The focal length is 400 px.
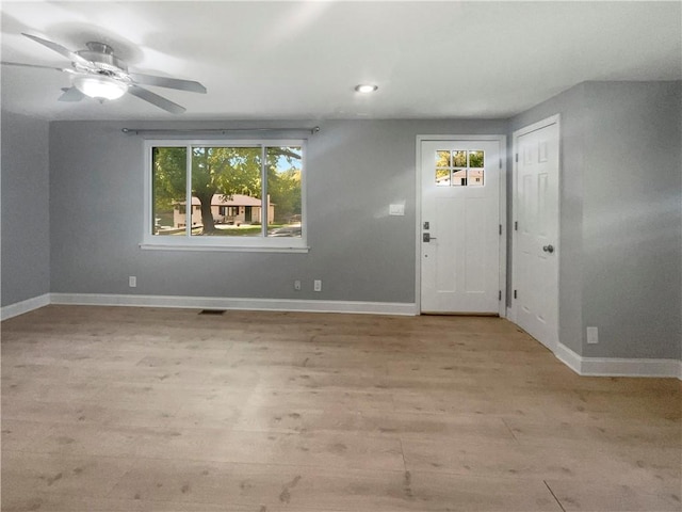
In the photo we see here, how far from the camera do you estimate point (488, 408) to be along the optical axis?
8.16 ft

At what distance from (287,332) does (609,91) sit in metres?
3.38

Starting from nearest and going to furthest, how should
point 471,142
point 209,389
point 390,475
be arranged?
1. point 390,475
2. point 209,389
3. point 471,142

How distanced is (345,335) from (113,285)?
3061 millimetres

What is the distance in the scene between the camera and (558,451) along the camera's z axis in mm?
2039

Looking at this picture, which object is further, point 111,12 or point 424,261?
point 424,261

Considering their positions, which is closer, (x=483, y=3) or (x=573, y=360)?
(x=483, y=3)

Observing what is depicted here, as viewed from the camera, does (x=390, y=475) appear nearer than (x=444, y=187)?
Yes

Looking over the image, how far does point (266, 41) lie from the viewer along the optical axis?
2377mm

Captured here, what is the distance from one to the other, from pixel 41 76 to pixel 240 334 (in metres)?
2.67

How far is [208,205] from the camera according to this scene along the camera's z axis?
491 cm

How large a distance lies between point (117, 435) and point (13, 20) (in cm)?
230

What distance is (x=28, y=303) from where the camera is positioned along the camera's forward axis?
4629 millimetres

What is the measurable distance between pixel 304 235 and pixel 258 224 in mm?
600

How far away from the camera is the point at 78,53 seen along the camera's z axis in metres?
2.21

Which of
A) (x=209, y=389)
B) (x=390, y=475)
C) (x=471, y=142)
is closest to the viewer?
(x=390, y=475)

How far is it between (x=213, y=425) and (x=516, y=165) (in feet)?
12.3

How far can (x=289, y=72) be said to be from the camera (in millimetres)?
2926

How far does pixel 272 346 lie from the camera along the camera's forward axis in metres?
3.60

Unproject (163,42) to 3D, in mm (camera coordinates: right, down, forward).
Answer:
(-1063, -1280, 2398)

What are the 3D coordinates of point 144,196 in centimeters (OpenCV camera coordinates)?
(-239, -72, 488)

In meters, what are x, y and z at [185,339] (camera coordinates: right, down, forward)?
(-1.45, 0.78, 3.74)

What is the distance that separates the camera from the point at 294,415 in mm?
2387
